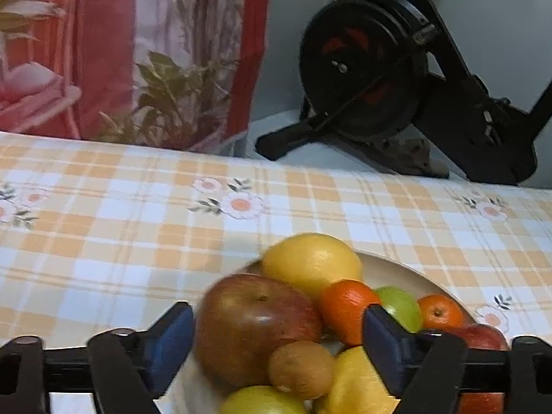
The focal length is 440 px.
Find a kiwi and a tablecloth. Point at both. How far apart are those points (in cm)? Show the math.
Kiwi: pixel (301, 370), depth ≈ 18.3 cm
Tablecloth: pixel (51, 257), depth ≈ 29.0 cm
Offset in the image plane ≈ 17.8 cm
Depth offset = 29.0 - 18.3 = 10.7 cm
Total distance = sqrt(offset in the image plane^2 + depth offset^2) = sqrt(17.8^2 + 10.7^2) = 20.8 cm
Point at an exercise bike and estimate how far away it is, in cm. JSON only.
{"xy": [432, 75], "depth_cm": 119.7}
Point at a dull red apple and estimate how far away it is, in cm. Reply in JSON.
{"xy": [256, 333], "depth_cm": 20.2}
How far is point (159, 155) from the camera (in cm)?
42.7
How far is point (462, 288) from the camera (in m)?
0.332
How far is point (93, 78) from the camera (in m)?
0.634
